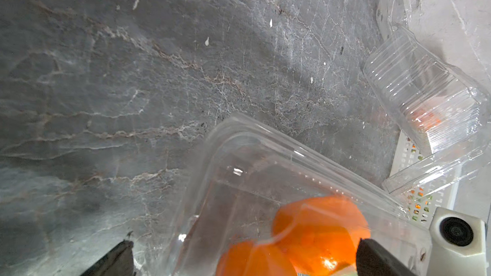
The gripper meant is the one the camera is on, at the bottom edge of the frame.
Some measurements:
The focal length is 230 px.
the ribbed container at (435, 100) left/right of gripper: right
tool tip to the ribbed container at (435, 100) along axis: 149 millimetres
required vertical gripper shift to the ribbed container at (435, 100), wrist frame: up: 9 millimetres
